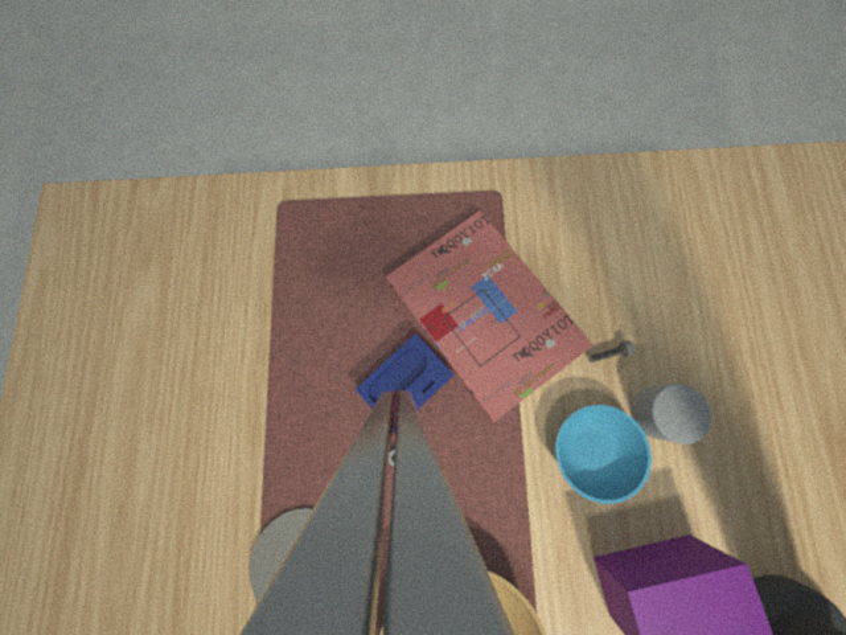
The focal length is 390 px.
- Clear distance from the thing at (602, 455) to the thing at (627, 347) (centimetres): 4.5
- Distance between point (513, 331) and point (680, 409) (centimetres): 16.0
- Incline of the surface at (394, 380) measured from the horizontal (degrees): 0
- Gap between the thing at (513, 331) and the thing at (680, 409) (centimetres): 6.3
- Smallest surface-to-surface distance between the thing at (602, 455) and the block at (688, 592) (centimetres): 4.8
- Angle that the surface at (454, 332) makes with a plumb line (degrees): 90
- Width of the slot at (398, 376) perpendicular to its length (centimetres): 2.8
